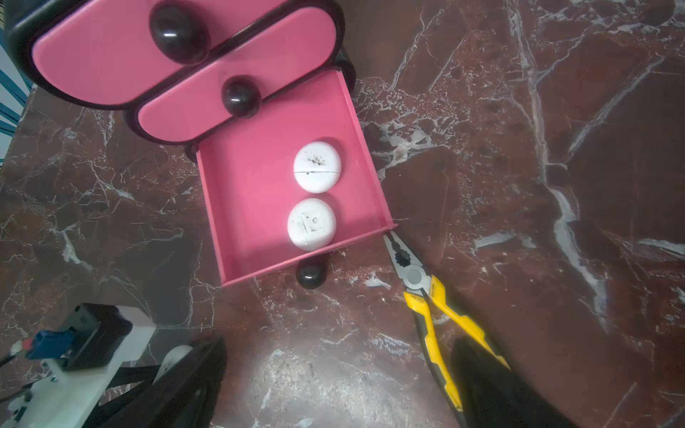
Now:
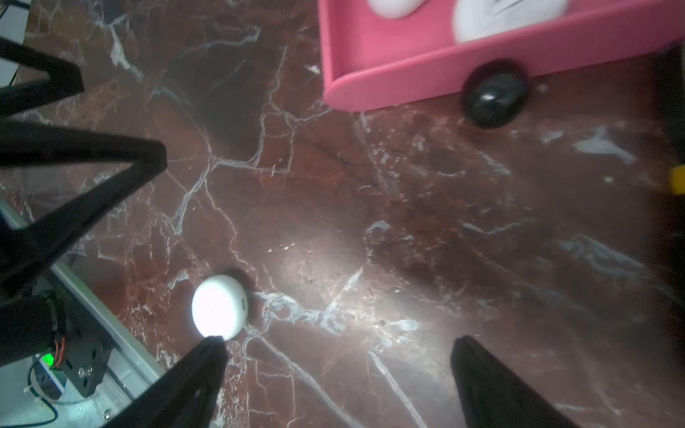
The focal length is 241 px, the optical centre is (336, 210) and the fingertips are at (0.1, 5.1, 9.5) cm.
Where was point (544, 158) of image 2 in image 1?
[353, 292]
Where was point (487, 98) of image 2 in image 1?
[306, 277]
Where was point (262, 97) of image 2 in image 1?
[188, 275]
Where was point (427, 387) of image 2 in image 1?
out of view
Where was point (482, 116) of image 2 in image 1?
[307, 286]
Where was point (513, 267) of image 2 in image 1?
[354, 362]
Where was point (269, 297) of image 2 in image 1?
out of view
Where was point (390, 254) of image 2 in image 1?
[285, 372]
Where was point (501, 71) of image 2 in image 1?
[308, 265]
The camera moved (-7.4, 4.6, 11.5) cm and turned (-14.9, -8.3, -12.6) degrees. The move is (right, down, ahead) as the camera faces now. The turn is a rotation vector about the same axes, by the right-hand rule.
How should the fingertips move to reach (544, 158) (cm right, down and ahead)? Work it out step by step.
Same point in image 1: (353, 292)
Lens distortion: small
Corrected for the turn = (353, 292) rotated by (14.9, 8.3, 12.6) degrees = (376, 233)
Shift in x = 376 − 544 = -168 px
Pixels from centre = 376 − 336 = 40 px
Depth = (focal length × move right − pixels from centre × move ahead) / shift = (241 × (-7.4) − 40 × 11.5) / (-168) = (-1783.4 − 460) / (-168) = -2243.4 / (-168) = 13.4 cm
Right of the camera ≈ 11.6 cm
Down from the camera ≈ -2.7 cm
From the fingertips = (right, down, depth) − fingertips = (11.6, -2.7, 13.4) − (0.1, 5.1, 9.5) = (11.5, -7.8, 3.9) cm
If I closed now, would that point be between the fingertips? no
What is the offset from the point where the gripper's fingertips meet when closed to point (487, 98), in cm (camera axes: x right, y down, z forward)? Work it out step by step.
Same point in image 1: (306, 277)
Lens distortion: small
Corrected for the turn = (306, 277) rotated by (14.9, 8.3, 12.6) degrees = (335, 209)
Shift in x = 335 − 487 = -152 px
Pixels from centre = 335 − 336 = -1 px
Depth = (focal length × move right − pixels from centre × move ahead) / shift = (241 × (-7.4) − (-1) × 11.5) / (-152) = (-1783.4 − (-11.5)) / (-152) = -1771.9 / (-152) = 11.7 cm
Right of the camera ≈ 7.4 cm
Down from the camera ≈ -5.0 cm
From the fingertips = (right, down, depth) − fingertips = (7.4, -5.0, 11.7) − (0.1, 5.1, 9.5) = (7.3, -10.1, 2.2) cm
If I closed now, would that point be between the fingertips? no
